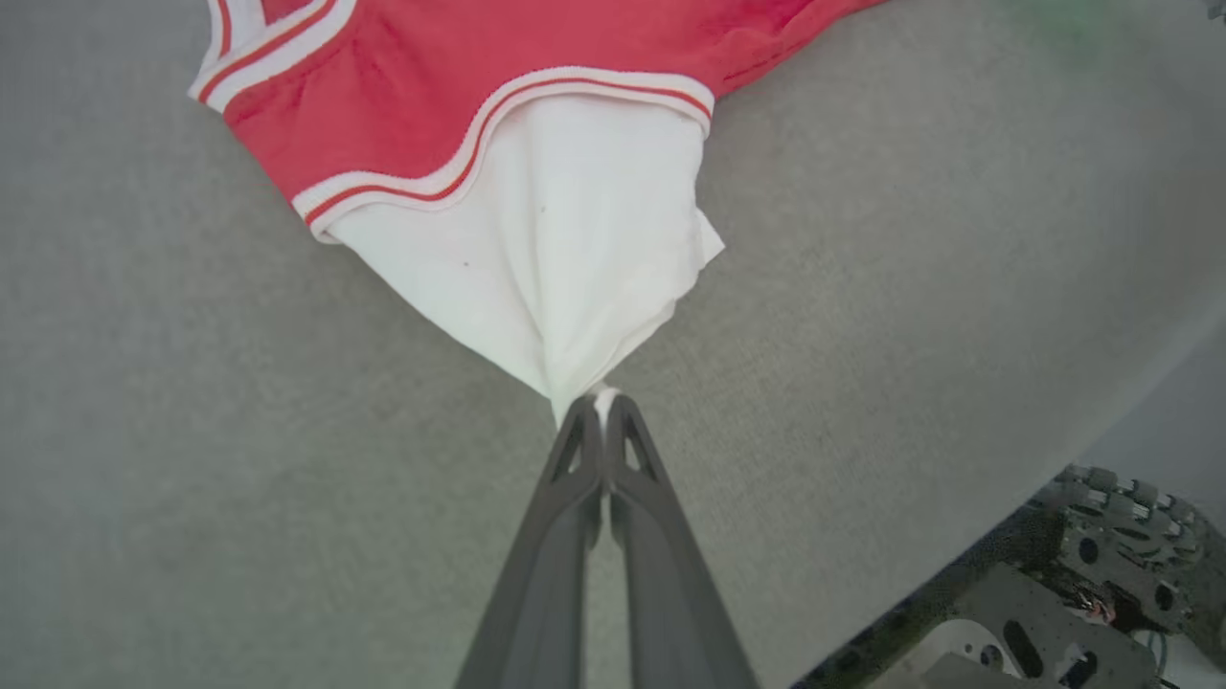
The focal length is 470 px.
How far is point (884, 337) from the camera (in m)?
0.223
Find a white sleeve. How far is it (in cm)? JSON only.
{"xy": [556, 250], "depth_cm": 16.2}
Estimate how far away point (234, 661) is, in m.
0.166
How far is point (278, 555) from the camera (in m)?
0.175
